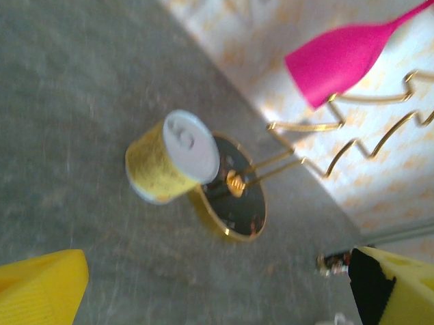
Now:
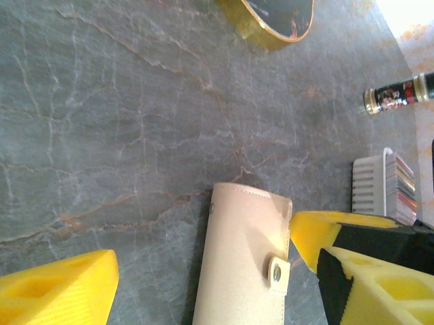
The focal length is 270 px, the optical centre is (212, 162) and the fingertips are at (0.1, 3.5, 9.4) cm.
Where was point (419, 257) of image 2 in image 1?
out of view
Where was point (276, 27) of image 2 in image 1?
[240, 231]
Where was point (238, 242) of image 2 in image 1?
out of view
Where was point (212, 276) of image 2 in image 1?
out of view
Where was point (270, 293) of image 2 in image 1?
out of view
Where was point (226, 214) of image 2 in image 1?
out of view
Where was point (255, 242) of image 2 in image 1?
out of view
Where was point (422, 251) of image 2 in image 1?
out of view
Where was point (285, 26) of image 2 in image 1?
[246, 229]
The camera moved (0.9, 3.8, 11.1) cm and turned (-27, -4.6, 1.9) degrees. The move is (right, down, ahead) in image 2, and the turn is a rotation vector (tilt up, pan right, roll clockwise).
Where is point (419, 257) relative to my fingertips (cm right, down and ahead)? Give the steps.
Match in image 1: out of view, so can't triangulate
Estimated depth ≈ 14.2 cm
Right of the camera ≈ 11.1 cm
Down from the camera ≈ 5.1 cm
From the fingertips = (right, down, depth) - fingertips = (11.1, 5.1, 14.2) - (0.1, 3.5, 9.4) = (11.0, 1.6, 4.8) cm
Would closing now pinch that exact spot? no
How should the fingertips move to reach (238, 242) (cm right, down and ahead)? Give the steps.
Match in image 1: out of view, so can't triangulate
Estimated depth ≈ 15.9 cm
Right of the camera = (x - centre x) · depth / focal length = (238 - 212) · 15.9 / 270 = 1.5 cm
Down from the camera = (y - centre y) · depth / focal length = (242 - 162) · 15.9 / 270 = 4.7 cm
From the fingertips = (right, down, depth) - fingertips = (1.5, 4.7, 15.9) - (0.1, 3.5, 9.4) = (1.4, 1.2, 6.5) cm
Would closing now pinch that exact spot? no
